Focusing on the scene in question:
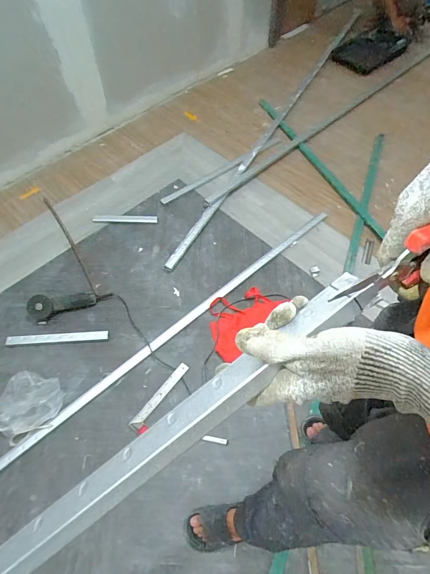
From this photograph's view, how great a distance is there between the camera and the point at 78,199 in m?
2.059

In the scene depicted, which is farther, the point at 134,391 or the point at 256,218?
the point at 256,218

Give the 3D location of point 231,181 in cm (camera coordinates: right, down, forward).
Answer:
(9.7, -60.7, 203.7)

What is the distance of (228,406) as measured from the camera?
29.4cm

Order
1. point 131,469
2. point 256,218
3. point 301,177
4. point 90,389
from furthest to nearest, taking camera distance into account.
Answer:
point 301,177
point 256,218
point 90,389
point 131,469

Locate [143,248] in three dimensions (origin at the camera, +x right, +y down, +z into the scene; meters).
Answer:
(-0.367, -0.201, 1.823)

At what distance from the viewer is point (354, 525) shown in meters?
0.536

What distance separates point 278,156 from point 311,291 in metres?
1.000

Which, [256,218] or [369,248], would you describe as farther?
[256,218]

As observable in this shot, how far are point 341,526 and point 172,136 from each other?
2341 mm

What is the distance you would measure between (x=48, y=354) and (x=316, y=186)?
1629mm

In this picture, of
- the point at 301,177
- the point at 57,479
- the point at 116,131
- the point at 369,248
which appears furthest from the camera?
the point at 116,131

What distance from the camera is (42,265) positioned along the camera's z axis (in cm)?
179.1

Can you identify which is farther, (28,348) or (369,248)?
(369,248)

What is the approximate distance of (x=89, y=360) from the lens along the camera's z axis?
1.510 meters

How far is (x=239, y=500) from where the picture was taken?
3.914 feet

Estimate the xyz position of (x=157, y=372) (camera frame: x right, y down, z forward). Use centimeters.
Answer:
(-23.6, 35.1, 145.3)

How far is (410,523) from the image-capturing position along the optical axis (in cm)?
40.5

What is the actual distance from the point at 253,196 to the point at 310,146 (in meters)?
0.577

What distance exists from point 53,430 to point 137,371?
37.1 centimetres

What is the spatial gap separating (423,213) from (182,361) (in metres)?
1.287

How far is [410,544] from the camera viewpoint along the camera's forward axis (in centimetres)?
43.5

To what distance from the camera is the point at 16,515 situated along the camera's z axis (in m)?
1.196
